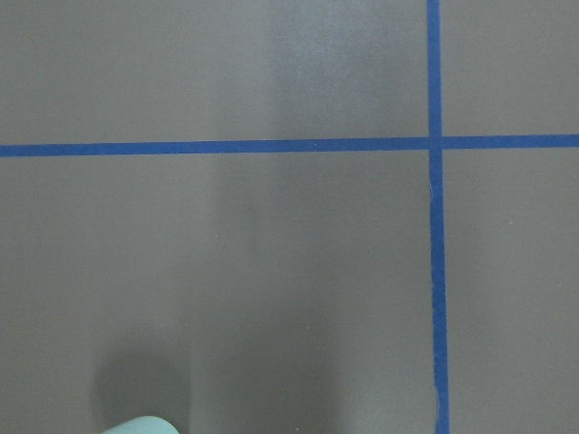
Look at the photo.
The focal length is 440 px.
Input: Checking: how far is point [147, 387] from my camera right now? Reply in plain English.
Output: The depth is 33.8 centimetres.
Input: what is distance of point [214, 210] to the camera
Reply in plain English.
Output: Depth: 34.8 centimetres.
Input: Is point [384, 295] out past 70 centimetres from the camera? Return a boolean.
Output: false
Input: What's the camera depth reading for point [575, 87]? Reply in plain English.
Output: Looks like 33.2 centimetres.
